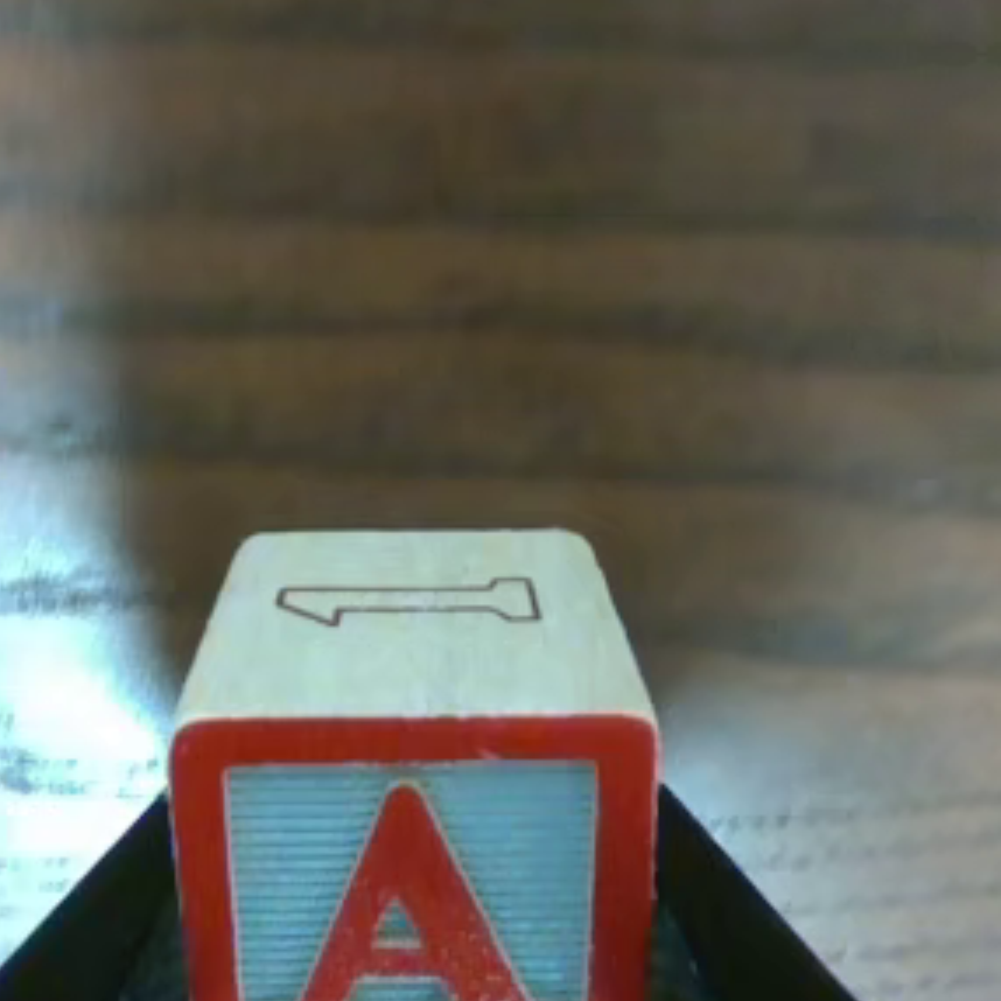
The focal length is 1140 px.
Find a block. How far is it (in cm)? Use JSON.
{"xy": [411, 768], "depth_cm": 6.7}
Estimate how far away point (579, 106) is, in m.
0.086
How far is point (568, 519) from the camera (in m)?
0.095
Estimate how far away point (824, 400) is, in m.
0.092
